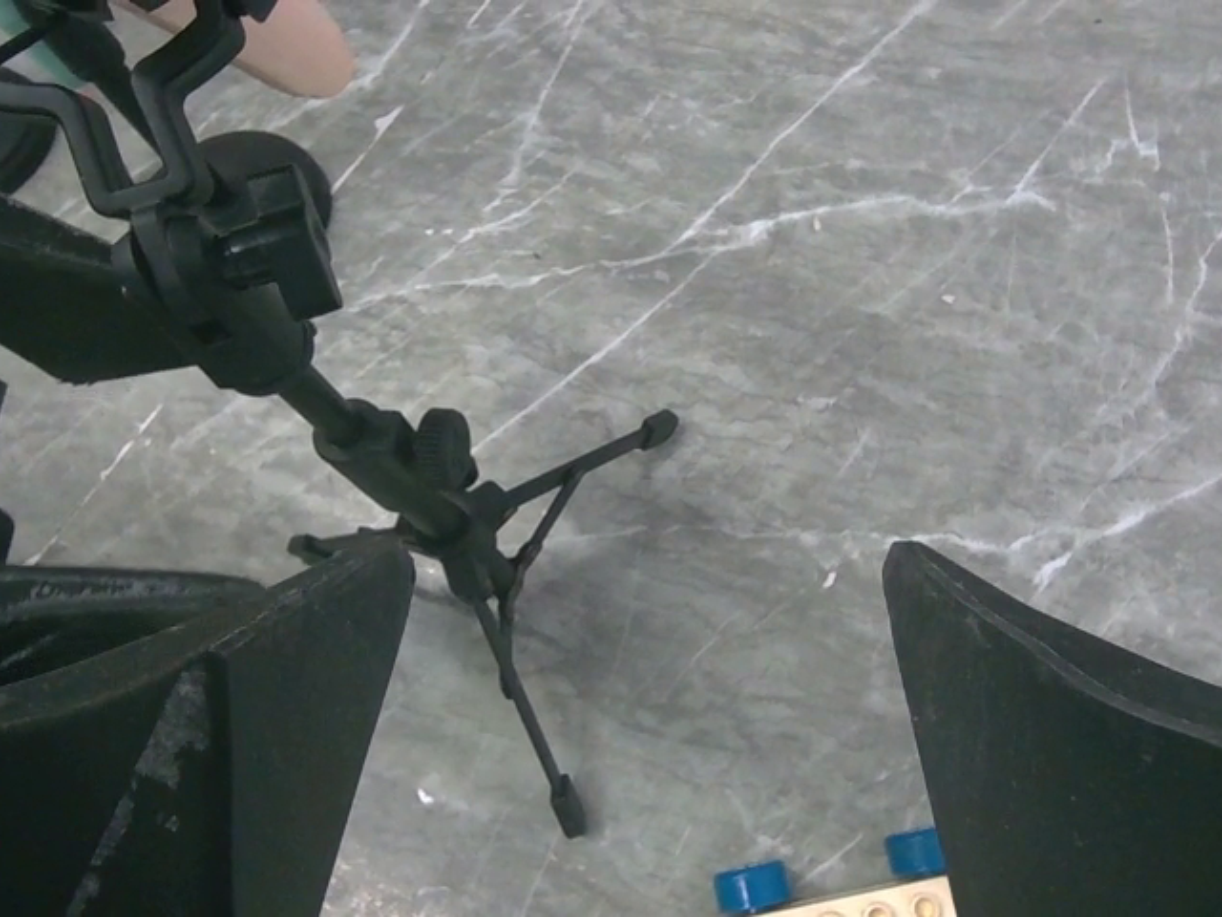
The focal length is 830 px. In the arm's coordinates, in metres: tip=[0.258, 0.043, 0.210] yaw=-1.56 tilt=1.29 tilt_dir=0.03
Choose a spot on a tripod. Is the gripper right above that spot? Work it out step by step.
Tripod: at (222, 256)
Going straight down, the gripper lands at: (710, 708)
Gap right in the picture ≈ -0.074 m
Gap up in the picture ≈ 0.051 m
Picture right, in the arm's axes = (cos(yaw), sin(yaw)) = (cos(-1.56), sin(-1.56)) = (0.011, -1.000)
Picture up, in the arm's axes = (-sin(yaw), cos(yaw)) = (1.000, 0.011)
Move = gap right · picture right + gap up · picture up = -0.074 · (0.011, -1.000) + 0.051 · (1.000, 0.011) = (0.050, 0.075) m
New position = tip + move = (0.258, 0.043) + (0.050, 0.075) = (0.308, 0.118) m
Length of the move = √(0.050² + 0.075²) = 0.090 m
Lined up (within 0.02 m)? 0.090 ≥ 0.02, so no
